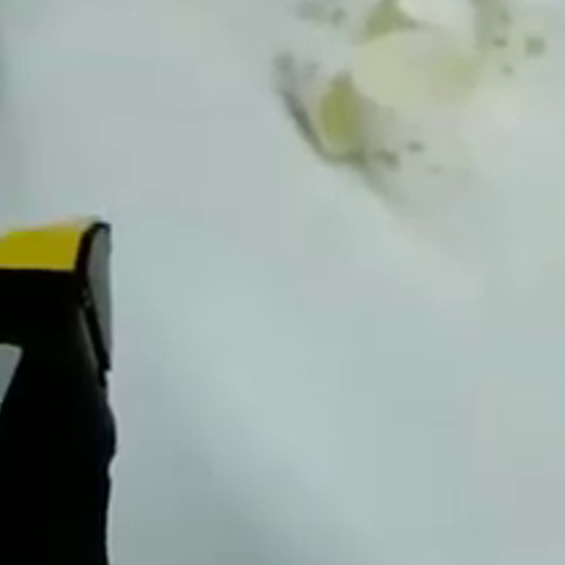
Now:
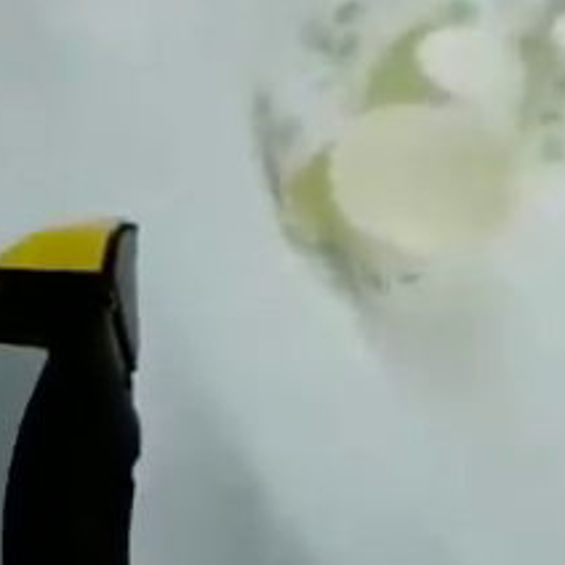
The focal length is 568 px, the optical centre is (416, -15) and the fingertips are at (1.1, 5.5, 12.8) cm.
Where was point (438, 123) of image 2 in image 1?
[421, 42]
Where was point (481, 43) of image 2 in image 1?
out of view
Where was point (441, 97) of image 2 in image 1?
[421, 25]
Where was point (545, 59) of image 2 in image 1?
[494, 3]
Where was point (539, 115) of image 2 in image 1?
[493, 41]
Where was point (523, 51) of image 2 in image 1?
out of view
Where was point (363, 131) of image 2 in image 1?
[368, 53]
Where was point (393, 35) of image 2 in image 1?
out of view
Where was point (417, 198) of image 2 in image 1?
[414, 90]
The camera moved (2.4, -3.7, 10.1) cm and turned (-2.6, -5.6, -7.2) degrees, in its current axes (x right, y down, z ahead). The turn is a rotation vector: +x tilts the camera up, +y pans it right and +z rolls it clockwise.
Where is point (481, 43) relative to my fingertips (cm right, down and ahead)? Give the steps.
Match in image 1: out of view, so can't triangulate
Depth by eye ≈ 27.7 cm
Right of the camera = (x - centre x) · depth / focal length = (481 - 416) · 27.7 / 568 = 3.2 cm
Down from the camera = (y - centre y) · depth / focal length = (43 - (-15)) · 27.7 / 568 = 2.8 cm
Offset = (right, down, depth) - fingertips = (3.2, 2.8, 27.7) - (1.1, 5.5, 12.8) = (2.1, -2.7, 14.9) cm
Between the fingers? no
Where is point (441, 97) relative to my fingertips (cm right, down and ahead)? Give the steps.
Match in image 1: (421, 25)
Lens distortion: small
With the camera's turn undone = (421, 25) rotated by (2.6, 5.6, 7.2) degrees = (473, 3)
Shift in y = 3 - 97 = -94 px
Pixels from centre = 3 - (-15) = 18 px
Depth = (focal length · move down - pixels from centre · move ahead) / shift = (568 · (-3.7) - 18 · 10.1) / (-94) = (-2101.6 - 181.8) / (-94) = -2283.4 / (-94) = 24.3 cm
Right of the camera = (x - centre x) · depth / focal length = (441 - 416) · 24.3 / 568 = 1.1 cm
Down from the camera = (y - centre y) · depth / focal length = (97 - (-15)) · 24.3 / 568 = 4.8 cm
Offset = (right, down, depth) - fingertips = (1.1, 4.8, 24.3) - (1.1, 5.5, 12.8) = (0.0, -0.7, 11.5) cm
Between the fingers? no
